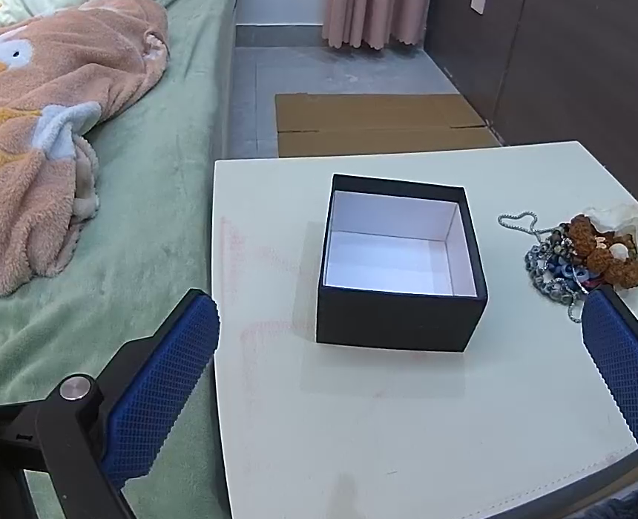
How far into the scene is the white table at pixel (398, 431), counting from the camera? ~26.9 centimeters.
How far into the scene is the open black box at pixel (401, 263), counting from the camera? ~36.7 centimeters.
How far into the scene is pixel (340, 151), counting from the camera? ~126.9 centimeters.
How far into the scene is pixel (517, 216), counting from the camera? ~40.9 centimeters.
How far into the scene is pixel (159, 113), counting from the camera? ~52.5 centimeters.
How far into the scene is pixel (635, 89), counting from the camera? ~73.1 centimeters.
